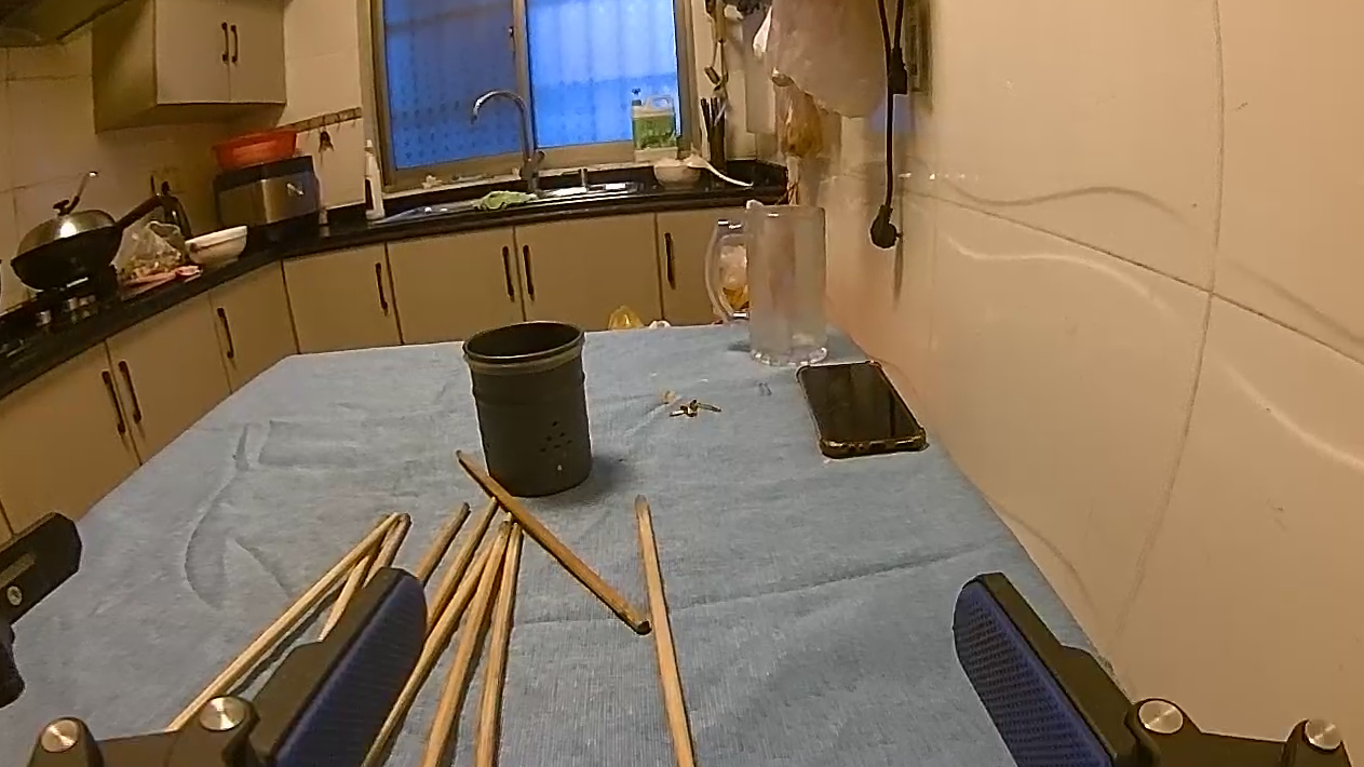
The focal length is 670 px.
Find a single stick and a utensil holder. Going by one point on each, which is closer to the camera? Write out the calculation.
Single stick: at (667, 657), depth ≈ 27.9 cm
Utensil holder: at (534, 408), depth ≈ 41.2 cm
Compare the depths: 27.9 < 41.2
Answer: single stick
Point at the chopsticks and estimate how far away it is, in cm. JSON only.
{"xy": [470, 647], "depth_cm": 29.0}
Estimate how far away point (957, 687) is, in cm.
25.3
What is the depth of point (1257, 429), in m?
0.259
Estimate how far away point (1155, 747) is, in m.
0.057
